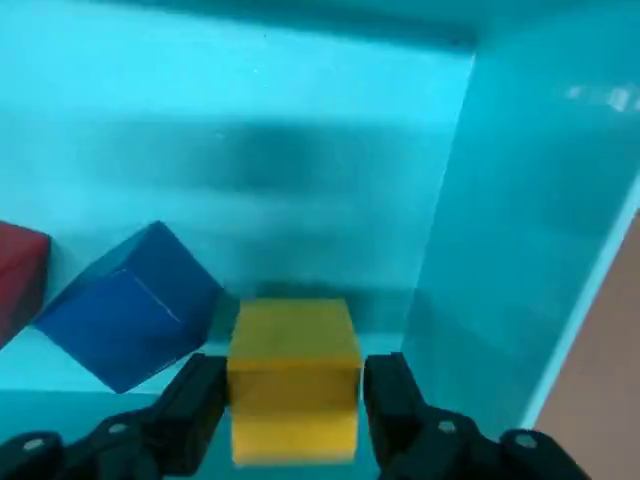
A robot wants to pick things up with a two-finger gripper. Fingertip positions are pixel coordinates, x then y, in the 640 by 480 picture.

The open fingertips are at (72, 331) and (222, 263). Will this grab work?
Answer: Yes

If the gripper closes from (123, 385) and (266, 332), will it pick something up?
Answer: No

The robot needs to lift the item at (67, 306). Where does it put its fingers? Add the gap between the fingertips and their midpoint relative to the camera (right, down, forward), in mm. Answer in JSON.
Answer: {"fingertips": [[33, 306], [188, 214]], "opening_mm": 90, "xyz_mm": [-99, 8, 177]}

